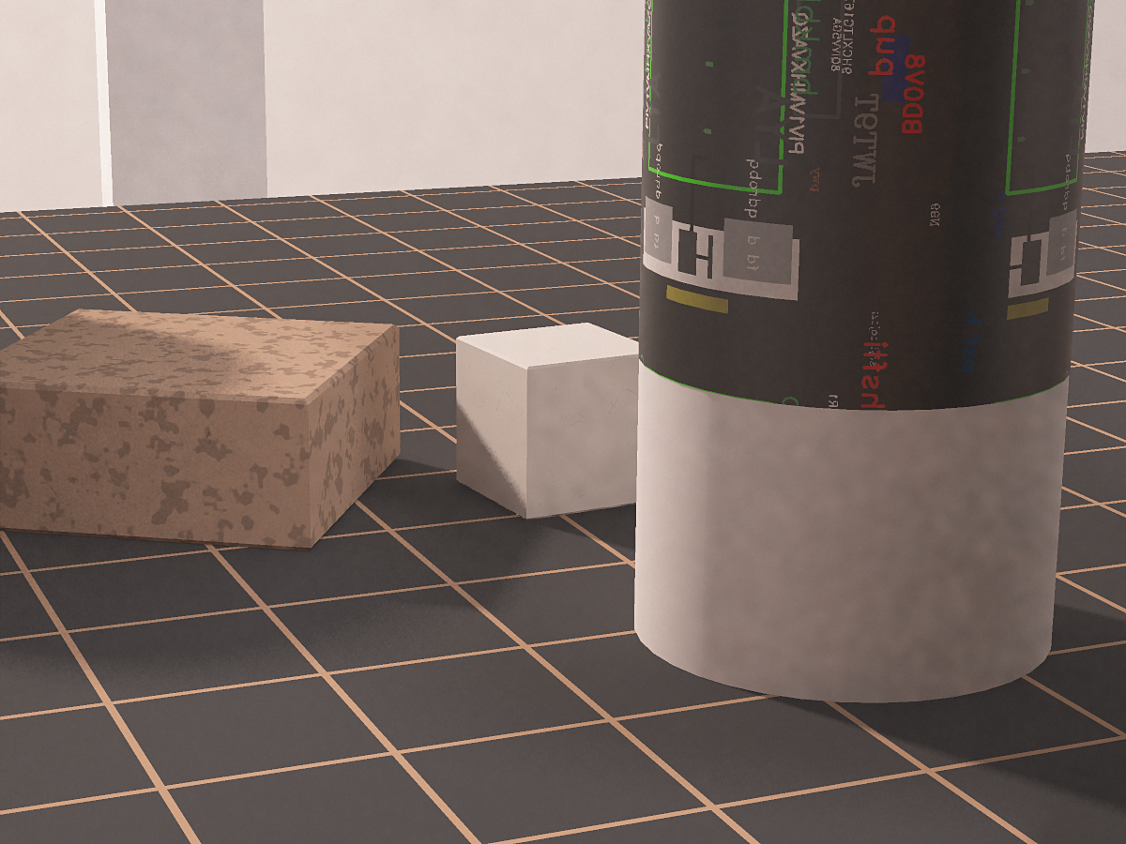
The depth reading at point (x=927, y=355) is 11.6 inches.
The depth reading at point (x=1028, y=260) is 11.8 inches.
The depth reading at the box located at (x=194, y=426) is 14.4 inches.
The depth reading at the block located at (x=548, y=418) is 15.1 inches.
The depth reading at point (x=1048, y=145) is 11.7 inches.
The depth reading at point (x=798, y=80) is 11.4 inches.
